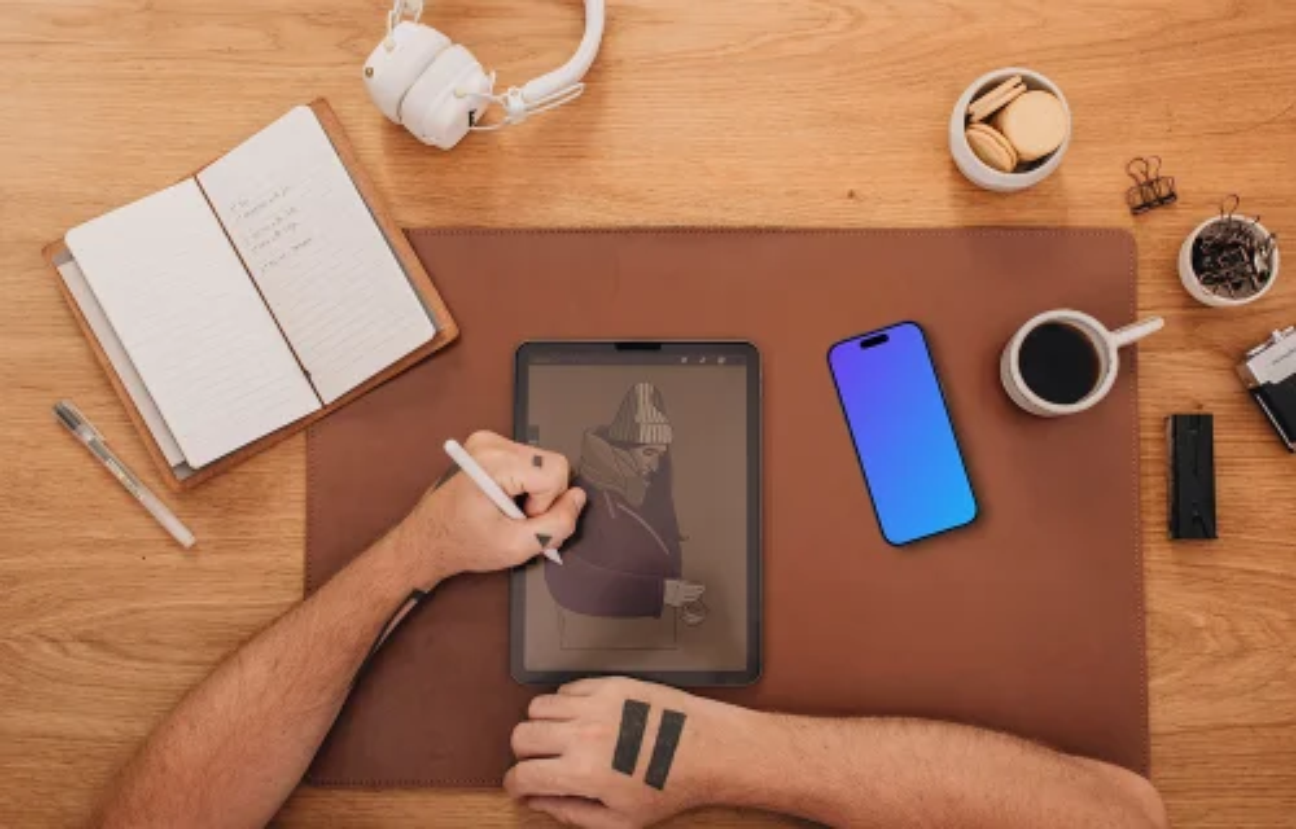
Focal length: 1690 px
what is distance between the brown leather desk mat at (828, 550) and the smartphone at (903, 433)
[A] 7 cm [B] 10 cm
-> [B]
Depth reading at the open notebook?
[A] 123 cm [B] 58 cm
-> [A]
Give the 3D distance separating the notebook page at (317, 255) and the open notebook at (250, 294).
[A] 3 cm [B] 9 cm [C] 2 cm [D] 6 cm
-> [D]
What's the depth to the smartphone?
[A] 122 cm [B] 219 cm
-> [A]
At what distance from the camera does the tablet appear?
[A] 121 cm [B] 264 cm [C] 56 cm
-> [A]
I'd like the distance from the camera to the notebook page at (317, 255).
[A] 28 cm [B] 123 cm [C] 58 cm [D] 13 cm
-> [B]
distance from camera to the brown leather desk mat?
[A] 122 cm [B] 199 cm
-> [A]
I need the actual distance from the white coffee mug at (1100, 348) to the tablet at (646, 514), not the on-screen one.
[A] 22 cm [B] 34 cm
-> [B]
